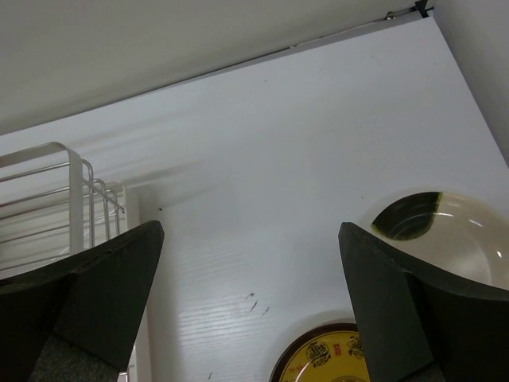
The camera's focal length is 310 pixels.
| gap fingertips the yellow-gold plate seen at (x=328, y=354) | 0.216 m |
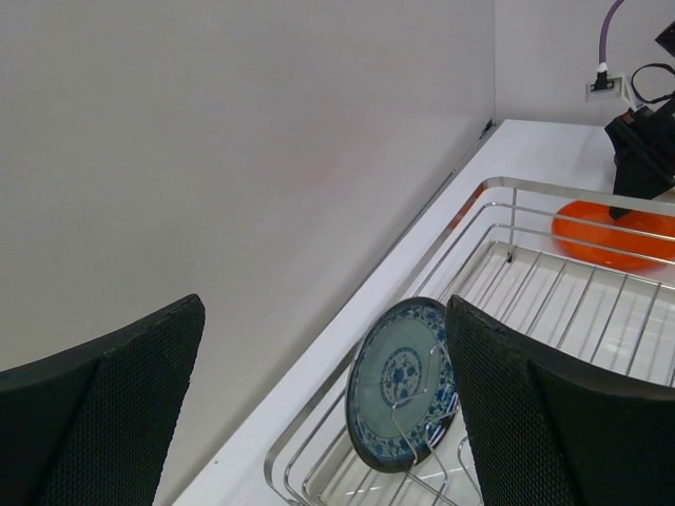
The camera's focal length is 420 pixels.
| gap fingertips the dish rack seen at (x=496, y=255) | 0.448 m |
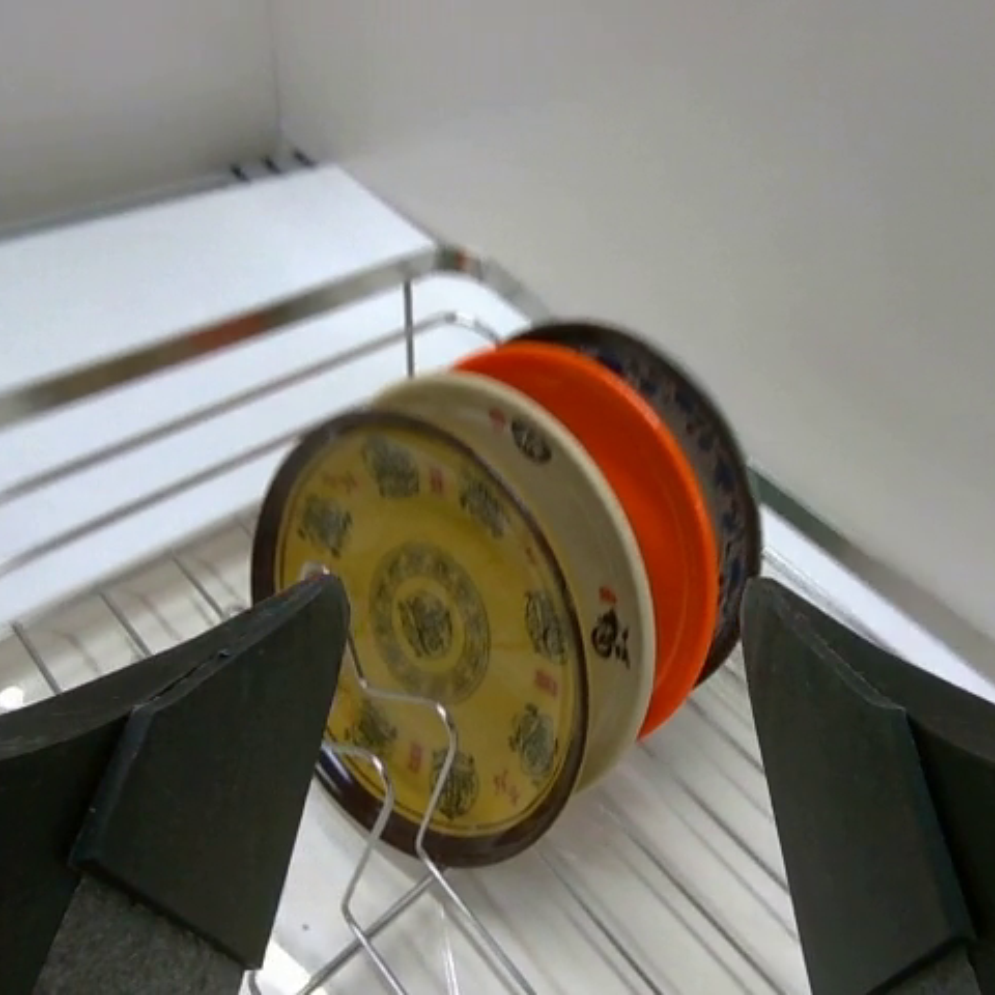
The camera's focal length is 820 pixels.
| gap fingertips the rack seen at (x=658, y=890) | 0.208 m |
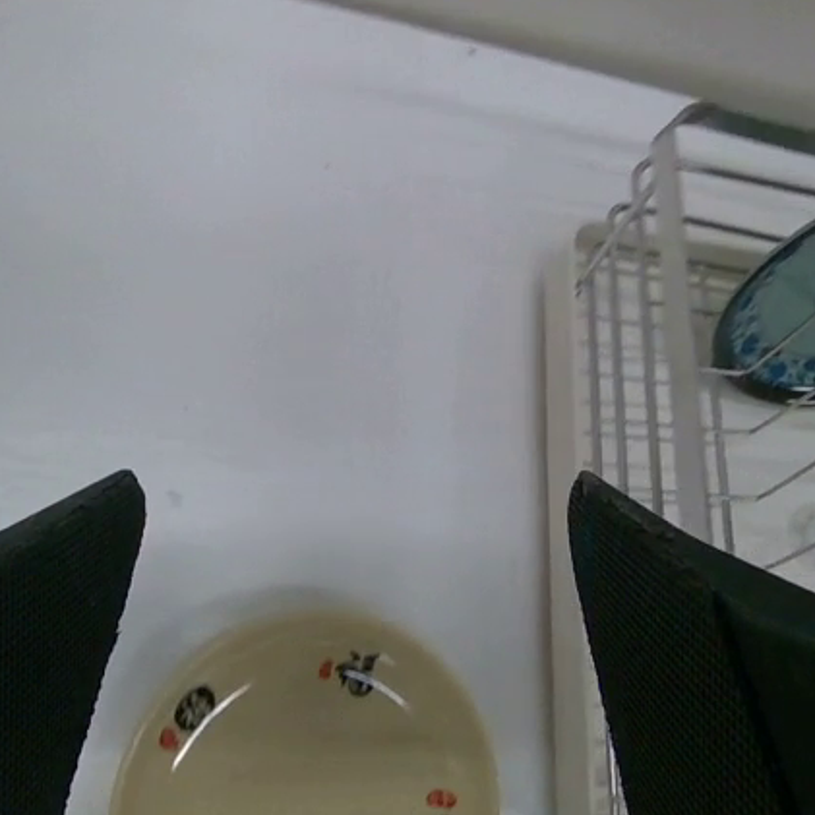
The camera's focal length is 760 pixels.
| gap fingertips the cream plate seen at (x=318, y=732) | 0.201 m |
